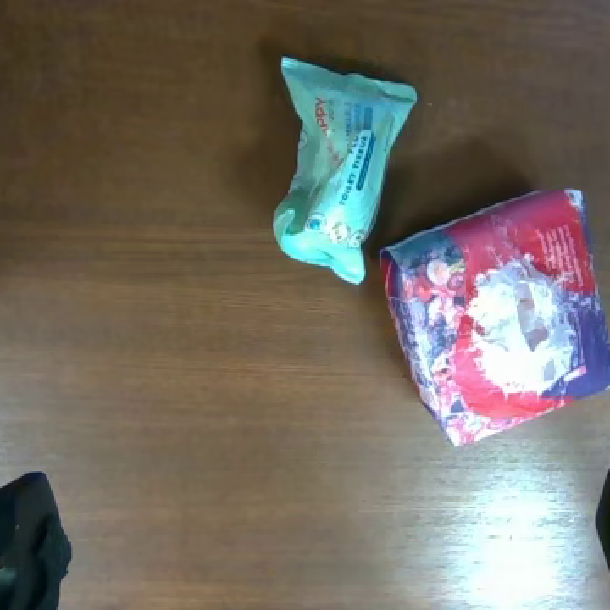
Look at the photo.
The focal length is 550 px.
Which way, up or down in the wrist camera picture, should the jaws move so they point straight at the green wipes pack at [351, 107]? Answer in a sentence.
To line up on the green wipes pack, the camera view shows the gripper should go up.
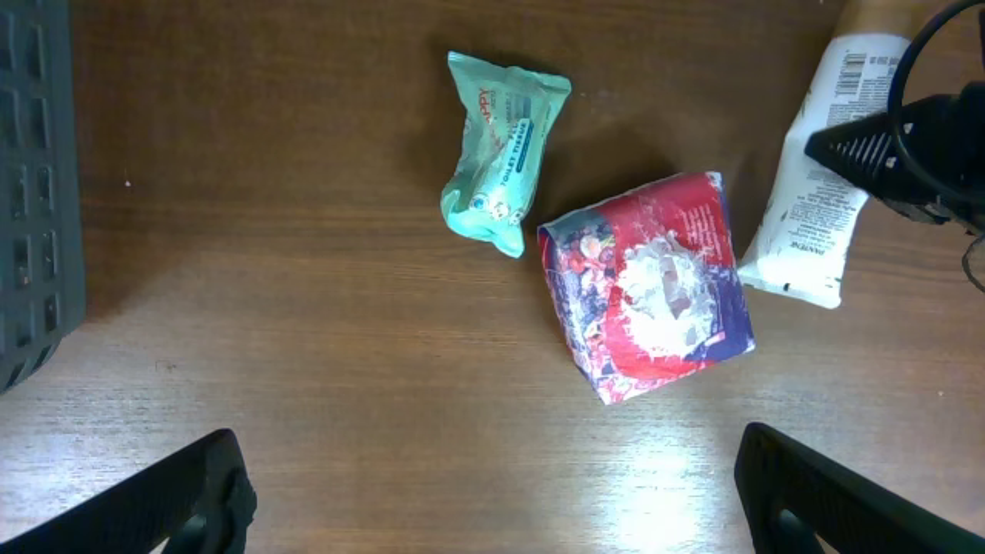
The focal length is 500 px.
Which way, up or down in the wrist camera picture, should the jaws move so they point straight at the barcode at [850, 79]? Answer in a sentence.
To line up on the barcode at [850, 79], the camera view shows the gripper should go up.
